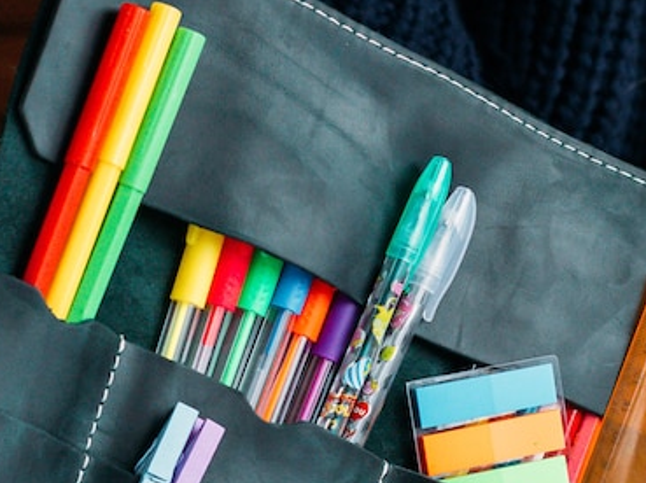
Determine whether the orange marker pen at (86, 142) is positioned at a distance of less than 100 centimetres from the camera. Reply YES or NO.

YES

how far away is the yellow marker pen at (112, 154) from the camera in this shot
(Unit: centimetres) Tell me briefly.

About 82.2 centimetres from the camera.

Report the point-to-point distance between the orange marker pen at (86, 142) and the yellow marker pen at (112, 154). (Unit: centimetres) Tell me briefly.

roughly 0.9 centimetres

